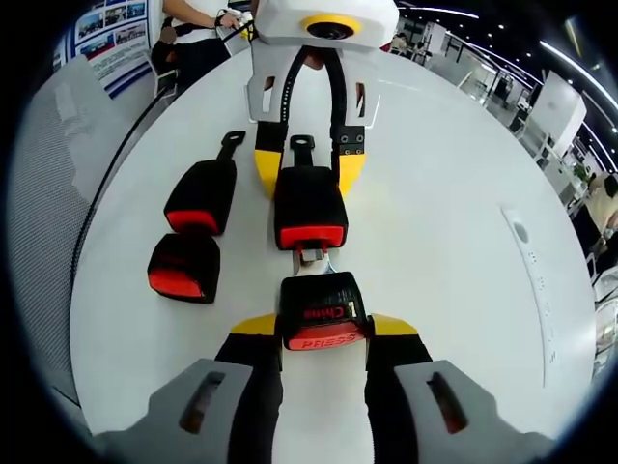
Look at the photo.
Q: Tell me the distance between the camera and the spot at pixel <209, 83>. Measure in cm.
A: roughly 35.5 cm
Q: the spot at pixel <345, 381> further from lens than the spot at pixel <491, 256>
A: no
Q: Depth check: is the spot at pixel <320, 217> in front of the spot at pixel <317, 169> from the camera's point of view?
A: yes
